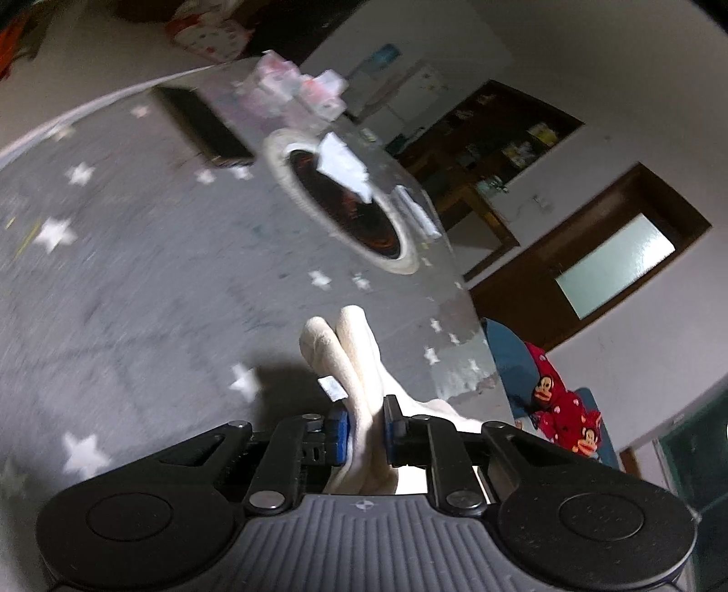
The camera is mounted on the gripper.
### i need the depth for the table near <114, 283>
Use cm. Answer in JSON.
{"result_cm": 15.8}

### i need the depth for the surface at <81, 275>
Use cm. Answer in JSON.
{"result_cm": 14.2}

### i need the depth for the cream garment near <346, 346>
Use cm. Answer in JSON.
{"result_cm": 15.6}

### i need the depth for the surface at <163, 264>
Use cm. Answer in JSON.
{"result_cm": 19.4}

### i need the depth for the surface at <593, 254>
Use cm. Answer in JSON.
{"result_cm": 220.3}

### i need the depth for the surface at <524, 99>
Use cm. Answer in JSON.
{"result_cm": 318.7}

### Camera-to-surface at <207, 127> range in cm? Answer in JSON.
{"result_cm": 30.8}

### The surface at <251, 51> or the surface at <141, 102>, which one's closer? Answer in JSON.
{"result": "surface at <141, 102>"}

